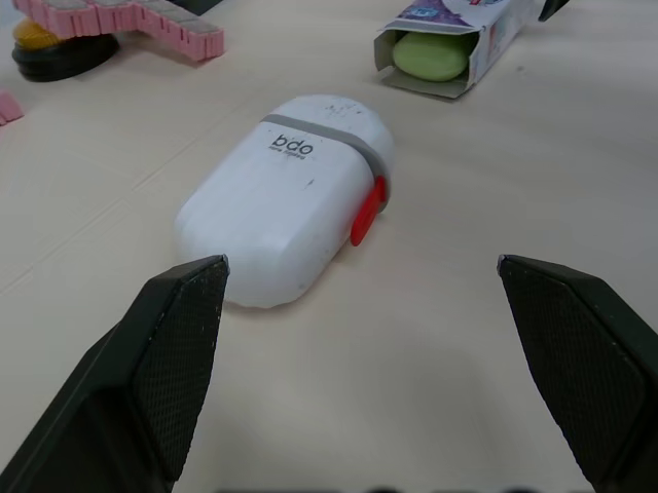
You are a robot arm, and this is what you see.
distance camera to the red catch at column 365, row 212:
169 mm
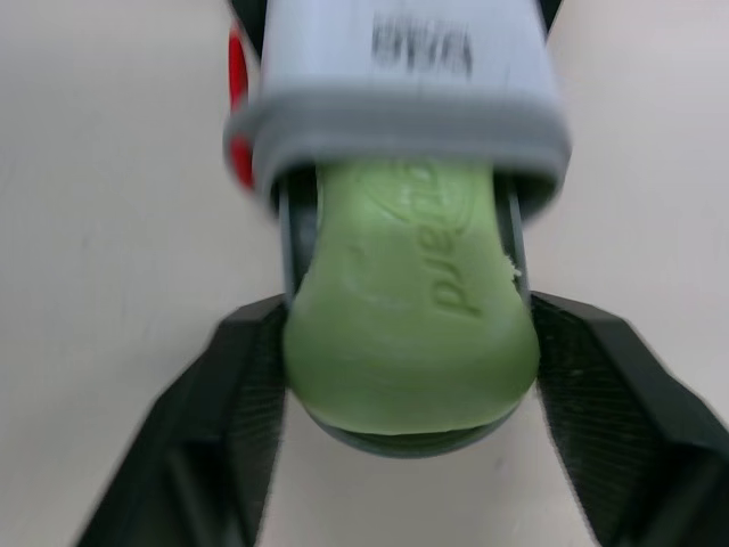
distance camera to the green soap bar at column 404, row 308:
77 mm
